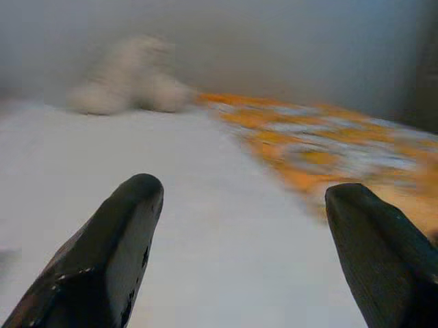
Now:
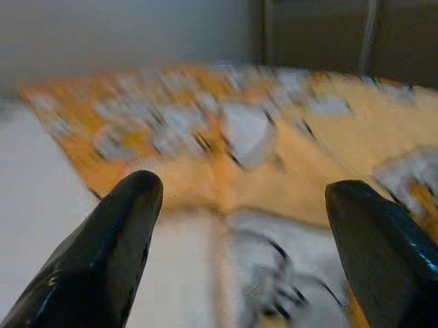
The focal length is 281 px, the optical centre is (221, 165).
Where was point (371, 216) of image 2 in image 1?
on the gripper
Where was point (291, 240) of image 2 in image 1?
out of view
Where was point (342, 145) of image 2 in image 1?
out of view
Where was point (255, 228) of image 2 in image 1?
out of view
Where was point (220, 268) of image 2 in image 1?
out of view
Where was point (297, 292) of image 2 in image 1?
out of view
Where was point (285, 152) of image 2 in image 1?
out of view
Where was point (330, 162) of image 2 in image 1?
out of view
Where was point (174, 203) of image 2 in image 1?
hidden
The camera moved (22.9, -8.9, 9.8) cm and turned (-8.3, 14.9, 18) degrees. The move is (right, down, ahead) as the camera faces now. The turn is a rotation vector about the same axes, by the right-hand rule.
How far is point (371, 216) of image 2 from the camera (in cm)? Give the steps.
In image 1: it moves with the camera, so can't triangulate
Depth ≈ 7.4 cm
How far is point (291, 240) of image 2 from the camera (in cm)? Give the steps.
In image 1: out of view, so can't triangulate
Depth ≈ 32.5 cm
